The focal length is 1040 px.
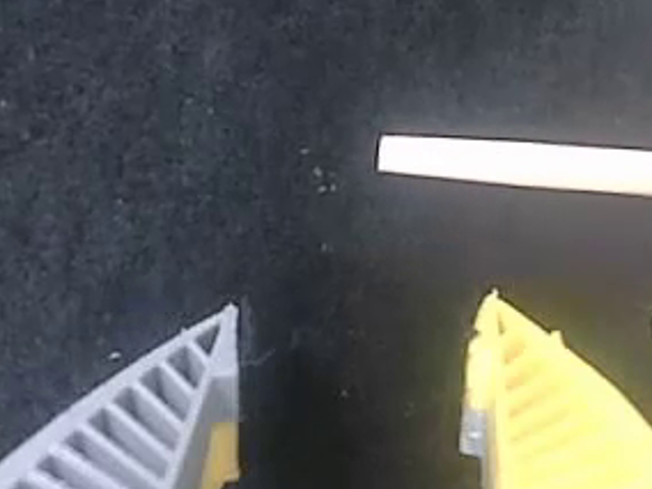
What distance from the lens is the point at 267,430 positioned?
0.133m

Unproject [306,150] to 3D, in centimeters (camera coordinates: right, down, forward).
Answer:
(-0.3, -1.2, 13.3)

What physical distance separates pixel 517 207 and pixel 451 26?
0.025 m

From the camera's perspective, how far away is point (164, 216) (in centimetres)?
13.3

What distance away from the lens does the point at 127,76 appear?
0.133 m

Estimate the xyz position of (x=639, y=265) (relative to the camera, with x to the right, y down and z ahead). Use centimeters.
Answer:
(4.0, 0.3, 13.3)

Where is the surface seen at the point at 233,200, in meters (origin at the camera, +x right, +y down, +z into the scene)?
(-0.012, -0.006, 0.133)

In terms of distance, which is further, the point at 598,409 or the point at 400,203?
the point at 400,203

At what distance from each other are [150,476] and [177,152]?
0.047 metres

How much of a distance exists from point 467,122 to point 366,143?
0.013m

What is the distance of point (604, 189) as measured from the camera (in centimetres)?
13.3

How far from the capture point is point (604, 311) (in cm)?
13.3

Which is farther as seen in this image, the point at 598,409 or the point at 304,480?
the point at 304,480

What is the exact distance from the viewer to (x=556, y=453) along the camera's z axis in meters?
0.101

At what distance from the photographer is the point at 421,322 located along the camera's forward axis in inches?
5.24

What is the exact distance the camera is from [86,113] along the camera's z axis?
0.436 ft

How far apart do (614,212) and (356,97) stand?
0.119 feet

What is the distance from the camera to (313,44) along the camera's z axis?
0.437ft

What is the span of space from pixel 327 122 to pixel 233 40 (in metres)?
0.016
